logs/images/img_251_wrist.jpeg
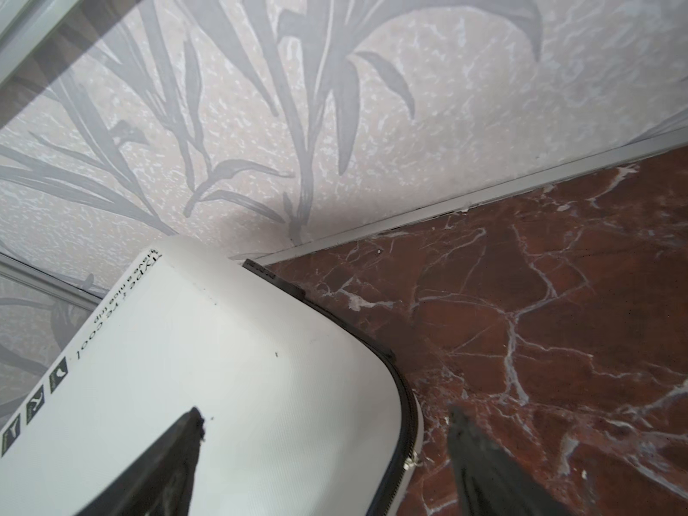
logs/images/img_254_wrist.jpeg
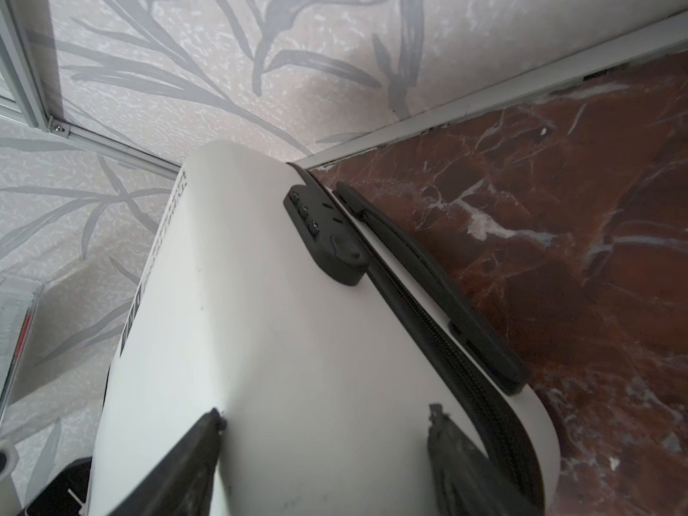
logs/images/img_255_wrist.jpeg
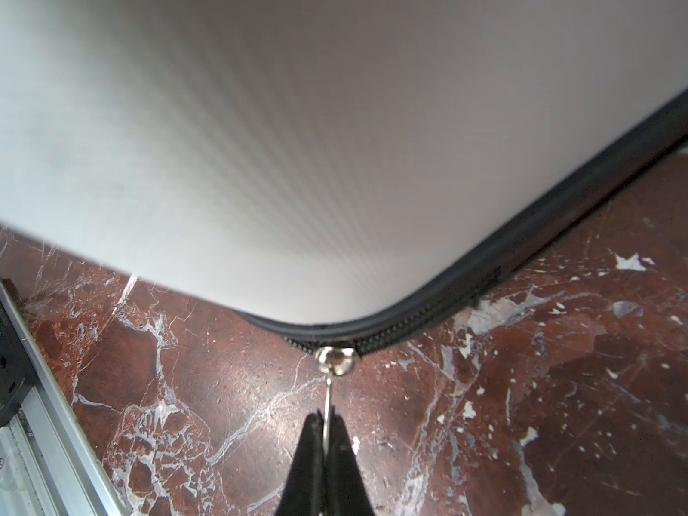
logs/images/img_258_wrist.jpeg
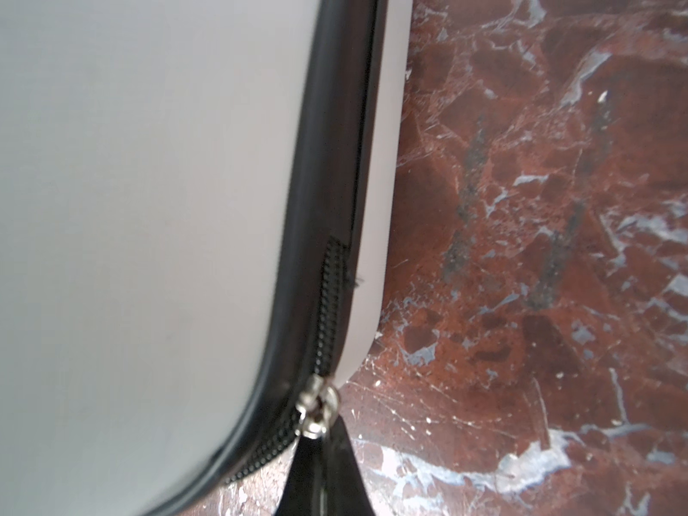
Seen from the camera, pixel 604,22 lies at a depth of 165 mm.
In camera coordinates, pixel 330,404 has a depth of 89 mm.
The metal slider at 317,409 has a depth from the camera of 88 mm.
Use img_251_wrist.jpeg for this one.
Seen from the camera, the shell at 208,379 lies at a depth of 174 mm.
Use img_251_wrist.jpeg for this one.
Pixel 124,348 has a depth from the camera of 220 mm.
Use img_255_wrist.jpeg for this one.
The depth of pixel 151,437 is 215 mm.
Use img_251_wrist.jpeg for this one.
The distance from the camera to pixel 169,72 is 310 mm.
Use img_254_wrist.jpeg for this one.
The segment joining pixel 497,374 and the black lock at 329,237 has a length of 109 mm.
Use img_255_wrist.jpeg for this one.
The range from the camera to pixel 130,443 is 218 mm.
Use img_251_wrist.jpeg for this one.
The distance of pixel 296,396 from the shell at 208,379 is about 62 mm.
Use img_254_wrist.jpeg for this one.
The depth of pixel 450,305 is 182 mm.
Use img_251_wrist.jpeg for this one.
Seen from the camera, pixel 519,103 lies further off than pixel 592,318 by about 51 mm.
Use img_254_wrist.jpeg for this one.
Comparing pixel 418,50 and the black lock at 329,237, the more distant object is pixel 418,50.
